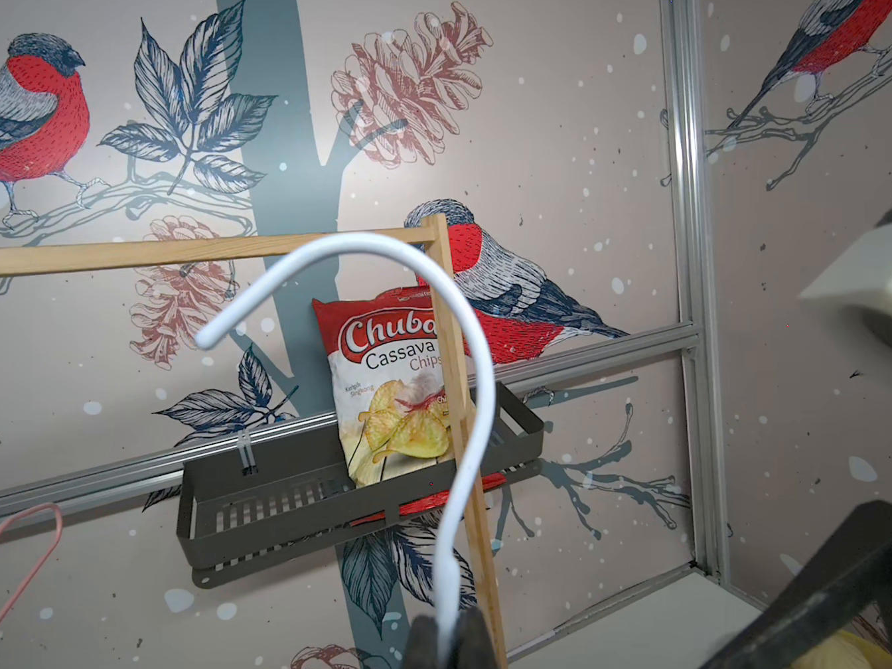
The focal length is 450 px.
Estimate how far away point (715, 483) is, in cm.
80.9
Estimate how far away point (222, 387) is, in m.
0.566
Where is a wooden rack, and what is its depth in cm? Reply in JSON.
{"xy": [91, 259], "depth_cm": 23.4}
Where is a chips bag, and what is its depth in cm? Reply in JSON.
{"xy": [379, 334], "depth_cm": 54.8}
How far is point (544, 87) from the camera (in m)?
0.654
